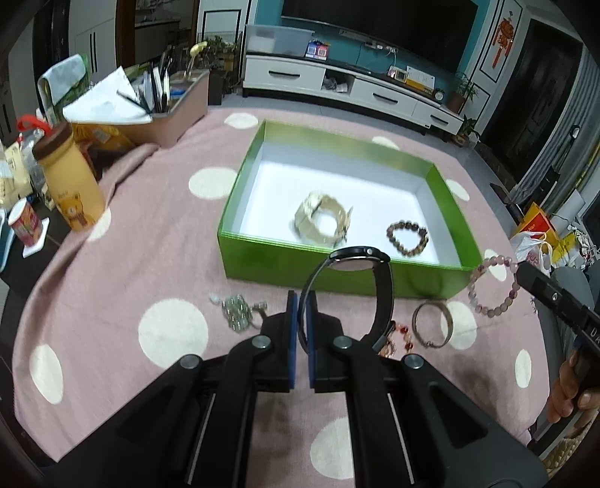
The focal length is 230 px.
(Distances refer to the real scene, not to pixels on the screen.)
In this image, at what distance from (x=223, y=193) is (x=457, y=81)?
2566 mm

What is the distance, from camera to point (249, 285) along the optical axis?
22.3 centimetres

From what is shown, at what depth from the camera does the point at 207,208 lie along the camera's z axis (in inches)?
10.67

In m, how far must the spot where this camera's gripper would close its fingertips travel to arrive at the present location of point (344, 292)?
0.111

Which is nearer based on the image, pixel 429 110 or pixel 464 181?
pixel 464 181

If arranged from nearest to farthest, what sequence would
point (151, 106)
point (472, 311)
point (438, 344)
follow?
1. point (438, 344)
2. point (472, 311)
3. point (151, 106)

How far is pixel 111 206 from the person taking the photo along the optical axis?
237 mm

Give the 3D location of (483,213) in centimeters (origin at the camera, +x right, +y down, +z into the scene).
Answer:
(42.4, -5.6, 40.8)

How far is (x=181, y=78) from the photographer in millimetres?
331

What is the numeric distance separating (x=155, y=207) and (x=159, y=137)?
15.5 centimetres

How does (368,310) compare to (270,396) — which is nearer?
(270,396)

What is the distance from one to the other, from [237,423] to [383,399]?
4.0 centimetres

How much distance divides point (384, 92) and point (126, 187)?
1922mm

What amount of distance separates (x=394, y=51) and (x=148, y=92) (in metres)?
2.092

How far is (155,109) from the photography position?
29.9 centimetres

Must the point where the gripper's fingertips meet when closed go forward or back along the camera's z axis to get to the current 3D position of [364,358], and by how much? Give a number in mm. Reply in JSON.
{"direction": "back", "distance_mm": 63}

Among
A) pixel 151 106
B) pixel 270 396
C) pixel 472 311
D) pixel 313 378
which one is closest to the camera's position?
pixel 313 378

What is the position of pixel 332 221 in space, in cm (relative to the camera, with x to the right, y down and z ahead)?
(4.1, -2.1, 29.2)

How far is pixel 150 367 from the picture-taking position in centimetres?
15.0

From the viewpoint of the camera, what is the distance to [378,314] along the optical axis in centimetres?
12.5

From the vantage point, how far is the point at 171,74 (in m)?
0.334

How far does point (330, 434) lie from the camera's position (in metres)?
0.146

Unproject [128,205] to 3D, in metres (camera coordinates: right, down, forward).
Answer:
(-0.232, -0.043, 0.247)

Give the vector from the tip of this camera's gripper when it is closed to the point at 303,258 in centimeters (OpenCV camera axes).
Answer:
(0.3, -1.9, 5.1)

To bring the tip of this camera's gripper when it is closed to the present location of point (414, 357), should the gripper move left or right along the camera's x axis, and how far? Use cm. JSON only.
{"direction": "right", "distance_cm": 4.0}

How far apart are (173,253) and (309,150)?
23.3cm

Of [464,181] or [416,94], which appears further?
[416,94]
